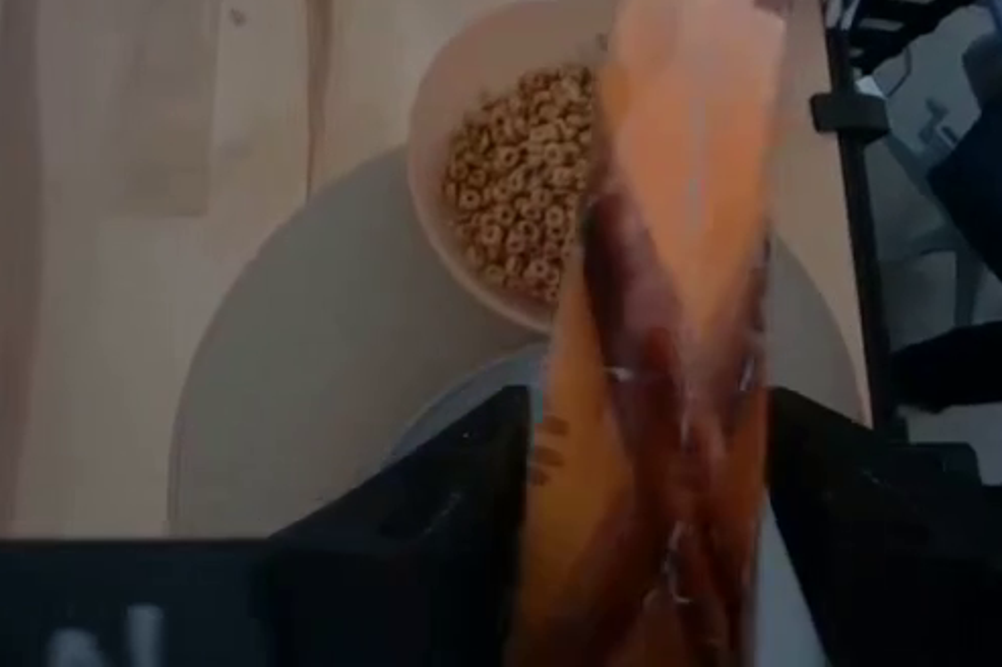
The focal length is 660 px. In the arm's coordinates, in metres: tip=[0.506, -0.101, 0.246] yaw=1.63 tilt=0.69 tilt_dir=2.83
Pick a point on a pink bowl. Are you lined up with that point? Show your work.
Pink bowl: at (501, 159)
Where the gripper would land, going straight down: (656, 422)
Error right in the image ≈ -0.001 m
Error up in the image ≈ 0.161 m
Image right, in the arm's axes = (cos(yaw), sin(yaw)) = (cos(1.63), sin(1.63)) = (-0.059, 0.998)
Image up, in the arm's axes = (-sin(yaw), cos(yaw)) = (-0.998, -0.059)
Move = error right × image right + error up × image up = -0.001 × (-0.059, 0.998) + 0.161 × (-0.998, -0.059) = (-0.161, -0.010) m
Goal = tip + move = (0.506, -0.101) + (-0.161, -0.010) = (0.345, -0.111) m
Length of the move = √((-0.161)² + (-0.010)²) = 0.161 m
Lined up (within 0.02 m)? 0.161 ≥ 0.02, so no
